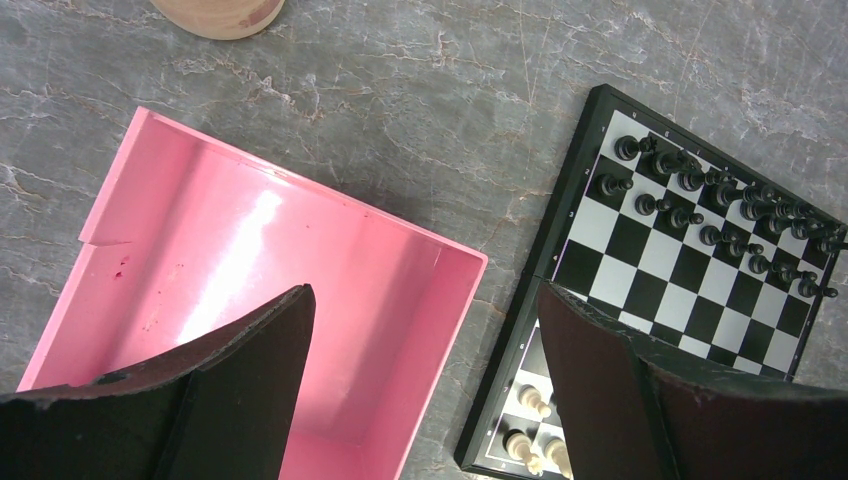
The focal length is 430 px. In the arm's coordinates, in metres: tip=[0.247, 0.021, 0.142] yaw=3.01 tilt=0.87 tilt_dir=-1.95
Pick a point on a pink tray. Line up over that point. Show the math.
Pink tray: pixel (213, 230)
Spot straight below the gripper: (369, 260)
Offset right in the image ≈ -0.090 m
Offset up in the image ≈ 0.020 m
Image right, in the arm's axes = (cos(yaw), sin(yaw)) = (cos(3.01), sin(3.01)) = (-0.991, 0.131)
Image up, in the arm's axes = (-sin(yaw), cos(yaw)) = (-0.131, -0.991)
Move = offset right × image right + offset up × image up = -0.090 × (-0.991, 0.131) + 0.020 × (-0.131, -0.991) = (0.087, -0.032) m
Target = tip + move = (0.247, 0.021) + (0.087, -0.032) = (0.334, -0.011) m
Distance to move = √(0.087² + (-0.032)²) = 0.093 m
Lined up before moving (within 0.02 m)? 0.093 ≥ 0.02, so no
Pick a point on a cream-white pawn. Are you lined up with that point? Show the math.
Cream-white pawn: pixel (531, 400)
Spot straight below the gripper: (369, 260)
Offset right in the image ≈ 0.109 m
Offset up in the image ≈ -0.099 m
Image right, in the arm's axes = (cos(yaw), sin(yaw)) = (cos(3.01), sin(3.01)) = (-0.991, 0.131)
Image up, in the arm's axes = (-sin(yaw), cos(yaw)) = (-0.131, -0.991)
Move = offset right × image right + offset up × image up = 0.109 × (-0.991, 0.131) + (-0.099) × (-0.131, -0.991) = (-0.095, 0.112) m
Target = tip + move = (0.247, 0.021) + (-0.095, 0.112) = (0.152, 0.133) m
Distance to move = √((-0.095)² + 0.112²) = 0.147 m
Lined up (within 0.02 m)? 0.147 ≥ 0.02, so no
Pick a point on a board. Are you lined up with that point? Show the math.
Board: pixel (684, 290)
Spot straight below the gripper: (369, 260)
Offset right in the image ≈ 0.239 m
Offset up in the image ≈ -0.028 m
Image right, in the arm's axes = (cos(yaw), sin(yaw)) = (cos(3.01), sin(3.01)) = (-0.991, 0.131)
Image up, in the arm's axes = (-sin(yaw), cos(yaw)) = (-0.131, -0.991)
Move = offset right × image right + offset up × image up = 0.239 × (-0.991, 0.131) + (-0.028) × (-0.131, -0.991) = (-0.233, 0.059) m
Target = tip + move = (0.247, 0.021) + (-0.233, 0.059) = (0.014, 0.080) m
Distance to move = √((-0.233)² + 0.059²) = 0.240 m
Lined up (within 0.02 m)? 0.240 ≥ 0.02, so no
